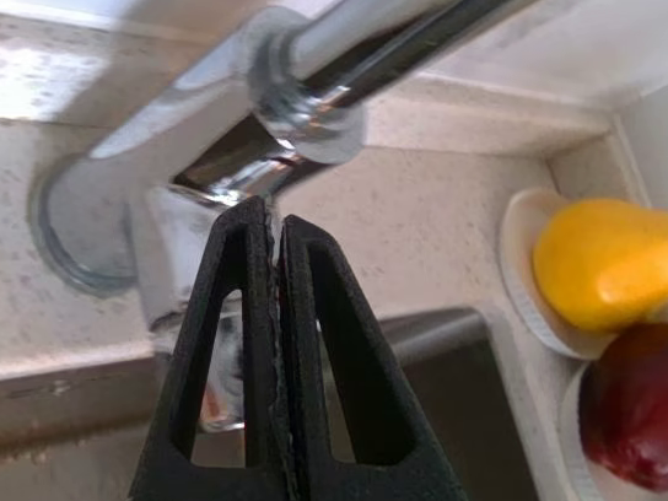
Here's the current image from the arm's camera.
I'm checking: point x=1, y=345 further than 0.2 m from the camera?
yes
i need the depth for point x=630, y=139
0.559 m
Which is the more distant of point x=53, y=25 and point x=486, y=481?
point x=486, y=481
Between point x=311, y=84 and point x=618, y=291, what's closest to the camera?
point x=311, y=84
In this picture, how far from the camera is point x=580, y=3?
0.384 m
